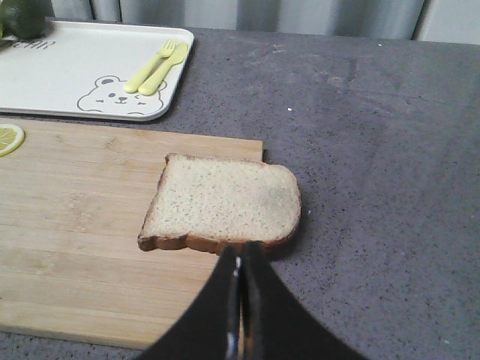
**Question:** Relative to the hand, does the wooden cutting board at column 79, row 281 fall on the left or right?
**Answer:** left

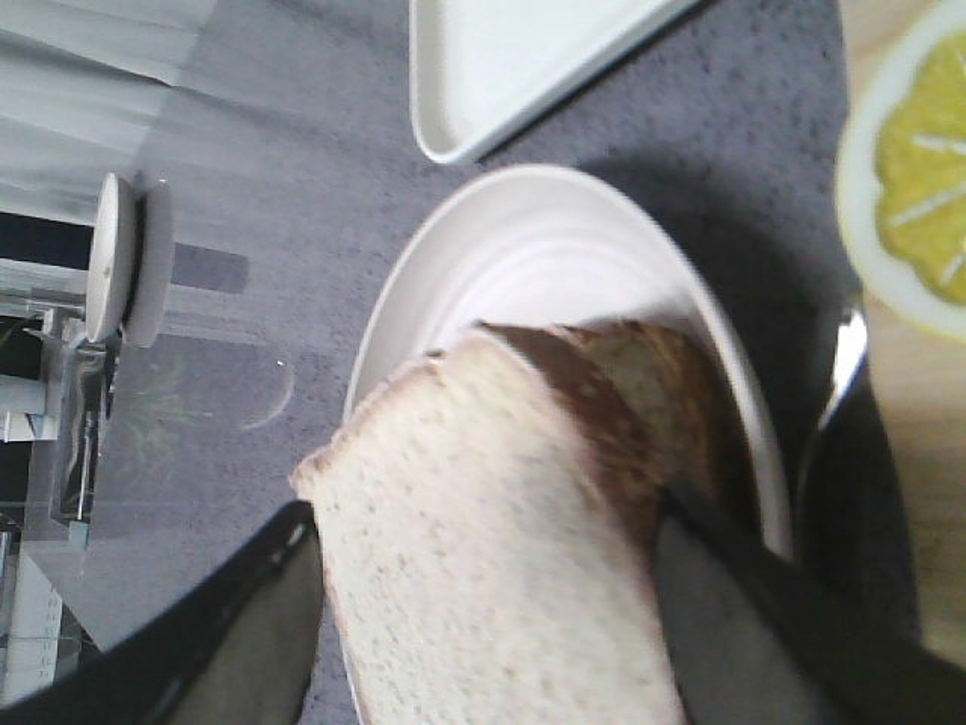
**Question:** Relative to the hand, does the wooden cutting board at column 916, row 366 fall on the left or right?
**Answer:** right

